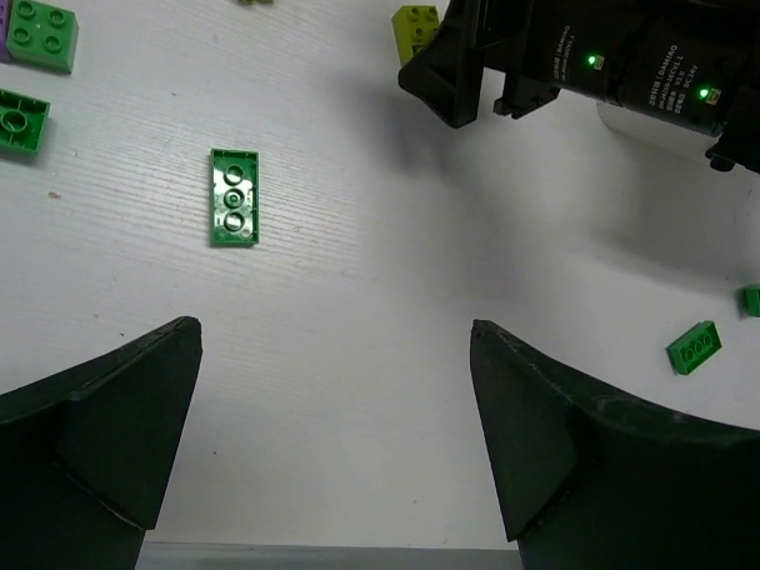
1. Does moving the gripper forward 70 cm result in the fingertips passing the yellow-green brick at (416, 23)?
yes
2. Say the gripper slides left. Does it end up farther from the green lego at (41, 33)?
no
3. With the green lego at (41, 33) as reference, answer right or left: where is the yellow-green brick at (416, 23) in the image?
right
